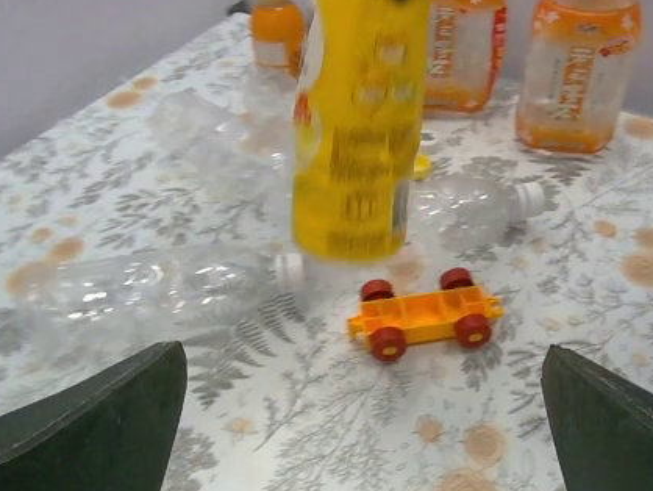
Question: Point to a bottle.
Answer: (x=352, y=93)

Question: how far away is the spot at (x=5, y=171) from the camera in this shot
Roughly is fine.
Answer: approximately 27 inches

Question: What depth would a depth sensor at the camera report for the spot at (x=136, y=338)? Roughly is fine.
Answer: approximately 19 inches

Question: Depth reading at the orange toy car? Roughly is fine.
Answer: approximately 18 inches

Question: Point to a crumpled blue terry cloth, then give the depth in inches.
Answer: not found

